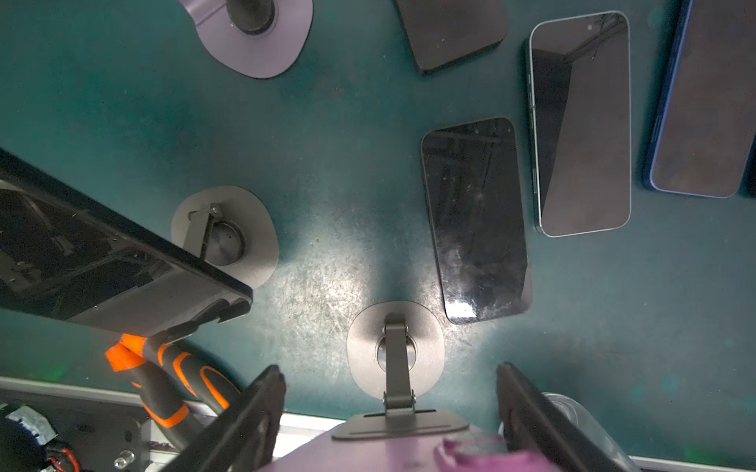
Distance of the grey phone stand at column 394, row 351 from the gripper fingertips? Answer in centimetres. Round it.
10 centimeters.
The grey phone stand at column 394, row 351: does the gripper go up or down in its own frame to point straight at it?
Down.
